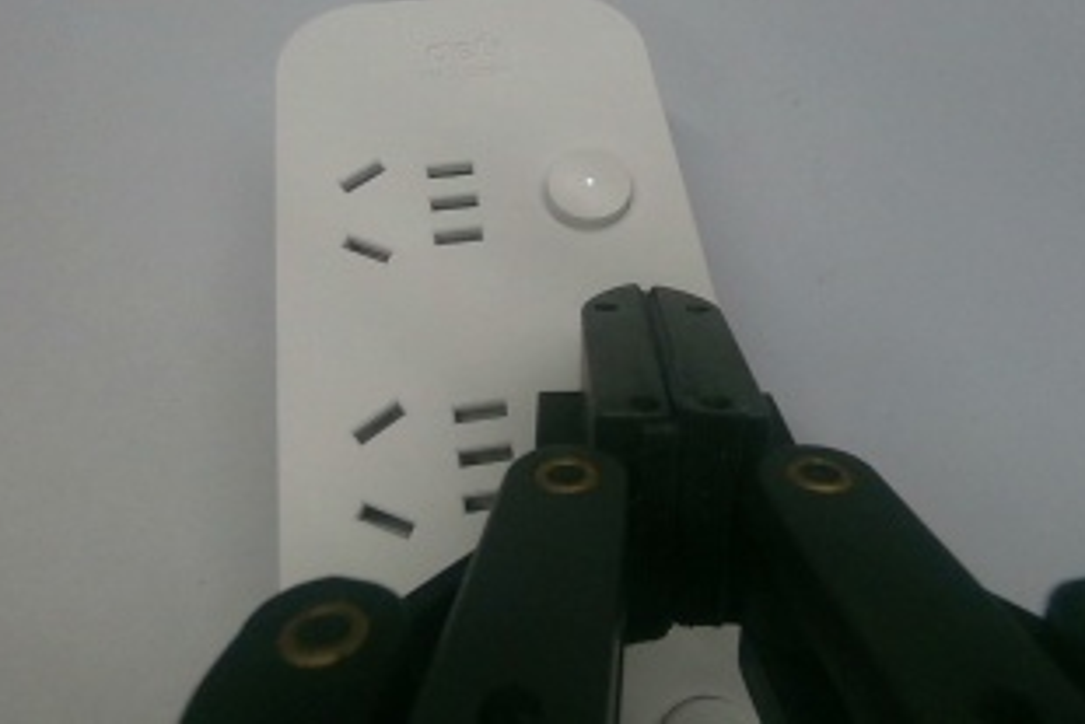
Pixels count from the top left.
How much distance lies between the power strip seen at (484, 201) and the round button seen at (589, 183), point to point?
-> 1.7 cm
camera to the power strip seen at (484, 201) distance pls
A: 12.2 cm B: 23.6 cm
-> A
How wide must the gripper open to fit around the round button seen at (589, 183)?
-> 1.4 cm
